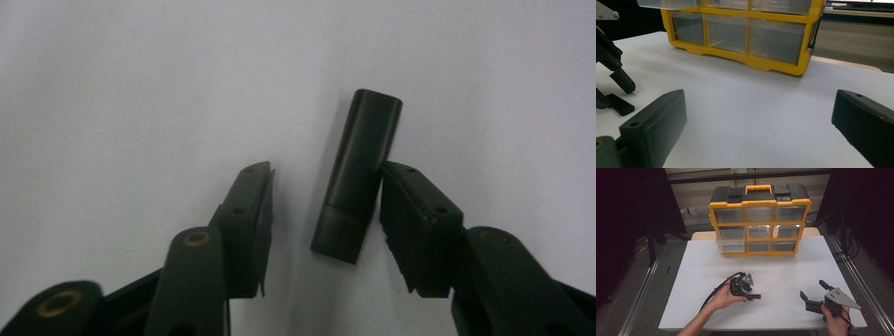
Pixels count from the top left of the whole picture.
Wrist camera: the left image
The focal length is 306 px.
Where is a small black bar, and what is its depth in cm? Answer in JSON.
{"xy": [357, 173], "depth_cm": 10.7}
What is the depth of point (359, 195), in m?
0.106
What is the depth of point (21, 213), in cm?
10.8
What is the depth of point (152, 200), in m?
0.112
